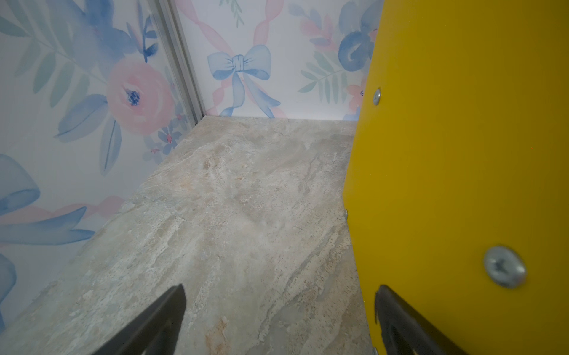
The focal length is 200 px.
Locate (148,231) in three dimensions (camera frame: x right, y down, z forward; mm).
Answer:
(-163, 57, 248)

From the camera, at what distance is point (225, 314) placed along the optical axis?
17.8 cm

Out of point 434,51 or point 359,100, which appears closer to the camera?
point 434,51

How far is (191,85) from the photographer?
450mm

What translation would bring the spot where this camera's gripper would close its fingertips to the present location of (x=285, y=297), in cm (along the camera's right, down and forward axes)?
(0.6, 4.9, 9.2)

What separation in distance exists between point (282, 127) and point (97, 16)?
31.8cm

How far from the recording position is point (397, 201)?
0.120m

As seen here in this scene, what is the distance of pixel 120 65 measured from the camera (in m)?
0.321

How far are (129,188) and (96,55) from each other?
194mm

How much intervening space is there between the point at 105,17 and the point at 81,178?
0.224 m

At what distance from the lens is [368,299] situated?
6.63 inches

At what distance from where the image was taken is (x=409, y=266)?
0.348 ft

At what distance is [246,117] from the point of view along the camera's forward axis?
0.502 metres

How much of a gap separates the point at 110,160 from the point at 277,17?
1.210ft

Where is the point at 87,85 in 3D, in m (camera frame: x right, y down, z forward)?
(-0.268, -0.127, 0.278)

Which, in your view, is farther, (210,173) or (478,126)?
(210,173)

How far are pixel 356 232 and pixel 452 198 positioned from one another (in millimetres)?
134

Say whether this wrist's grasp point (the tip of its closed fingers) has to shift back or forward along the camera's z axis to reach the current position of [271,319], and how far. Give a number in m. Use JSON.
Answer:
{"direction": "forward", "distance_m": 0.080}

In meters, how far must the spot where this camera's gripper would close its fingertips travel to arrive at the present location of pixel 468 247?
0.077

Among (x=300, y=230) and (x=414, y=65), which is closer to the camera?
(x=414, y=65)

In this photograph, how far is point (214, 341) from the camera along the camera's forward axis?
16.5 cm

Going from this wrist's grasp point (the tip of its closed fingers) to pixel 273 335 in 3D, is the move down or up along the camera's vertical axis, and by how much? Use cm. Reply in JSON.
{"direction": "down", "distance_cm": 6.8}

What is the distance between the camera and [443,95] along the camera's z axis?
84 mm

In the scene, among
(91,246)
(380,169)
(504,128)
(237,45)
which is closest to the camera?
(504,128)

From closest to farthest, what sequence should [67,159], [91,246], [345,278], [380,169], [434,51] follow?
[434,51] < [380,169] < [345,278] < [91,246] < [67,159]

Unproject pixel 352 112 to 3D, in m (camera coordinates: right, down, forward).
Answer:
(0.162, -0.146, 0.444)

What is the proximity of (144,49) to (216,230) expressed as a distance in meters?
0.347
